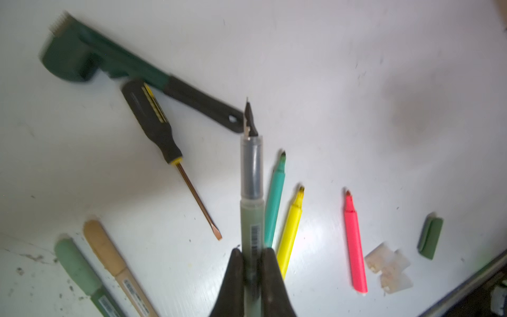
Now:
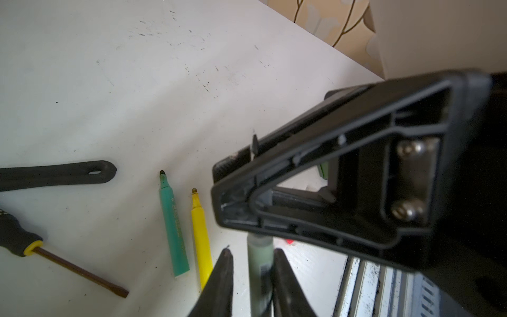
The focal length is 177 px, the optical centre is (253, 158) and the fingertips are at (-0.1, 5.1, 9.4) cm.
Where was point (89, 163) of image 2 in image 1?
[234, 111]
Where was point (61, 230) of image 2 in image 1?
[193, 155]
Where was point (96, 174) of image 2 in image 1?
[233, 122]
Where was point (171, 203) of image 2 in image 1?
[280, 190]
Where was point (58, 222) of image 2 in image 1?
[194, 147]
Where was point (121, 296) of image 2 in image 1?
[216, 237]
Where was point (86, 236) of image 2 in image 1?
[208, 171]
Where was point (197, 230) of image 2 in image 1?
[290, 228]
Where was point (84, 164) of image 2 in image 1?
[230, 109]
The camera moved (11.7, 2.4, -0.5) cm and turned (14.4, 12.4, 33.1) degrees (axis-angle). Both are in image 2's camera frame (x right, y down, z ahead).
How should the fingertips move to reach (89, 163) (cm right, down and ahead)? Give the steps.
Same point in image 1: (234, 111)
Lens distortion: small
Without the rotation = (234, 111) rotated by (-14.4, -12.4, -33.1) degrees = (185, 182)
Disparity in x = 185 − 89 = 96 px
Pixels from centre = 185 − 253 = -68 px
Depth = (focal length × move right − pixels from centre × move ahead) / disparity = (177 × 11.7 − (-68) × (-0.5)) / 96 = (2070.9 − 34) / 96 = 2036.9 / 96 = 21.2 cm
Right of the camera = (x − centre x) × depth / focal length = (89 − 253) × 21.2 / 177 = -19.6 cm
Down from the camera = (y − centre y) × depth / focal length = (163 − 158) × 21.2 / 177 = 0.6 cm
From the fingertips = (right, down, depth) − fingertips = (-19.6, 0.6, 21.2) − (-0.1, 5.1, 9.4) = (-19.5, -4.5, 11.8) cm
Would closing now pinch that exact spot? no
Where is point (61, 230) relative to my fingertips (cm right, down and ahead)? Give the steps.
Same point in image 1: (193, 155)
Lens distortion: small
Without the rotation = (193, 155) rotated by (-14.4, -12.4, -33.1) degrees = (167, 251)
Disparity in x = 167 − 61 = 106 px
Pixels from centre = 167 − 253 = -86 px
Depth = (focal length × move right − pixels from centre × move ahead) / disparity = (177 × 11.7 − (-86) × (-0.5)) / 106 = (2070.9 − 43) / 106 = 2027.9 / 106 = 19.1 cm
Right of the camera ≈ -20.8 cm
Down from the camera ≈ 7.3 cm
From the fingertips = (right, down, depth) − fingertips = (-20.8, 7.3, 19.1) − (-0.1, 5.1, 9.4) = (-20.7, 2.2, 9.7) cm
Would closing now pinch that exact spot? no
